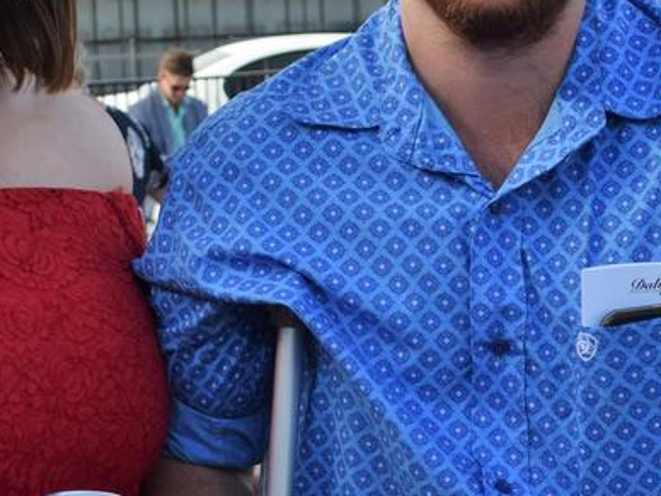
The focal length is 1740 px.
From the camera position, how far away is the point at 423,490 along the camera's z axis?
7.57 ft

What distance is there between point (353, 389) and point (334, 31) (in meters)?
44.5

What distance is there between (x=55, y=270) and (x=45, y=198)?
143mm

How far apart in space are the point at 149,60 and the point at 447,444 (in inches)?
1458

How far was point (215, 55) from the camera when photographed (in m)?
19.1

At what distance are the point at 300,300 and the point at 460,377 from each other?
24cm

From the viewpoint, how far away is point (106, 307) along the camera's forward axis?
2.55 m

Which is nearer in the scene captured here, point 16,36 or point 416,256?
point 416,256

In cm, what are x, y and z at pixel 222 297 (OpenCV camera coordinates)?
(-15, 7, 244)

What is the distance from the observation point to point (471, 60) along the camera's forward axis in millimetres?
2522

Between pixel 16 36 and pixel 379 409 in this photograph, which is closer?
pixel 379 409

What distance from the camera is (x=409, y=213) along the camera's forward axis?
7.87 ft

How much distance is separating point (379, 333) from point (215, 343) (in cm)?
27

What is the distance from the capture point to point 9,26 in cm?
287

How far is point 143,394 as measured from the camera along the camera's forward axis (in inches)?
99.4

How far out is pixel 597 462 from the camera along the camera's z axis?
2275mm

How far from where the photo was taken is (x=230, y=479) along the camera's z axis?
2653mm

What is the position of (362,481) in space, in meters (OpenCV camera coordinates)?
(0.04, 0.32, 2.39)

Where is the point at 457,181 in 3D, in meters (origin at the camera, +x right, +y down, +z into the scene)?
(0.18, -0.09, 2.41)

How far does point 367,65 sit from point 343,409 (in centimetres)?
52
